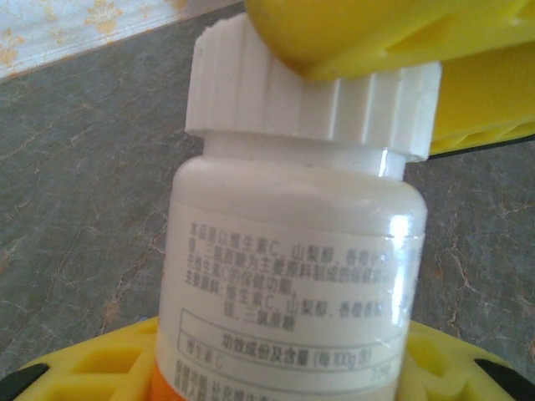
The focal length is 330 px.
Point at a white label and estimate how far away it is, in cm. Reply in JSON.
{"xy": [277, 312], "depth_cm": 4.9}
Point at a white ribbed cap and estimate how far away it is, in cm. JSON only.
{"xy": [242, 89], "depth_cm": 5.2}
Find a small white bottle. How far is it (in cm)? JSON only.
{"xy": [298, 221], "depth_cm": 4.9}
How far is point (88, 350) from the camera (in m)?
0.066
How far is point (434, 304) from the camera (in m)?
0.285
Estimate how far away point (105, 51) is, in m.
0.483
